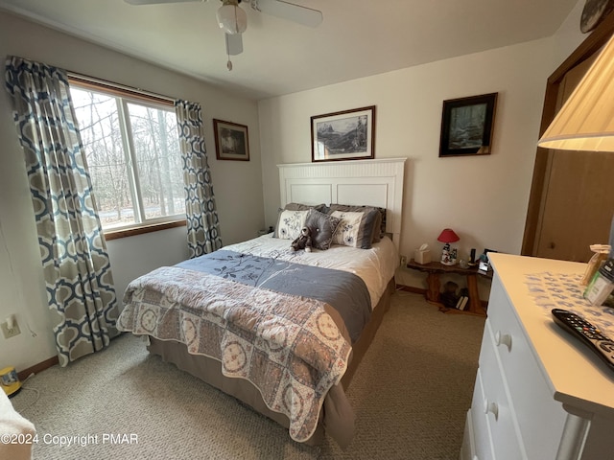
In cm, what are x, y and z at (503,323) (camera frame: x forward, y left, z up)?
(78, -63, -30)

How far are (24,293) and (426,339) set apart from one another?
3060mm

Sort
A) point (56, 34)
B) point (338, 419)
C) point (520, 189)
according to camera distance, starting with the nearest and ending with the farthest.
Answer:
point (338, 419) < point (56, 34) < point (520, 189)

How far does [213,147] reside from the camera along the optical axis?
2891 millimetres

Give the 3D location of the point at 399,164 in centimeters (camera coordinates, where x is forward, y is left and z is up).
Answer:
(260, -99, 70)

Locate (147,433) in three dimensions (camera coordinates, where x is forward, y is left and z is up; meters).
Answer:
(1.34, 0.88, -1.12)

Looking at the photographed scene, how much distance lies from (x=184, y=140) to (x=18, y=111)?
44.0 inches

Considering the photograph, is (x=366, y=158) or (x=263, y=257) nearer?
(x=263, y=257)

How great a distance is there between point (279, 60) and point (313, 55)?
1.06 feet

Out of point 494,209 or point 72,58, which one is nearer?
point 72,58

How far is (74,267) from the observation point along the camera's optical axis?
1.82 meters

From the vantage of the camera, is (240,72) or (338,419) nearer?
(338,419)

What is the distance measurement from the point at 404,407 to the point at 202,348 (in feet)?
4.09

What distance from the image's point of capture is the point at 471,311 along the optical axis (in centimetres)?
238

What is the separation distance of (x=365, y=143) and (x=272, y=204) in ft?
5.22

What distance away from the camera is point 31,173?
1.64 metres

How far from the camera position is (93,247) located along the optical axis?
6.37 ft

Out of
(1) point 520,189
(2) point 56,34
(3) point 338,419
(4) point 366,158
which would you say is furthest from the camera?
(4) point 366,158

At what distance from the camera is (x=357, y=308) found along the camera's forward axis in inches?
60.0

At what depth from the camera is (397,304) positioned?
8.52 ft

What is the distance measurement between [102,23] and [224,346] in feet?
7.61

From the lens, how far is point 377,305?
204cm

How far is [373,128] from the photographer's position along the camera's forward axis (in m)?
2.71
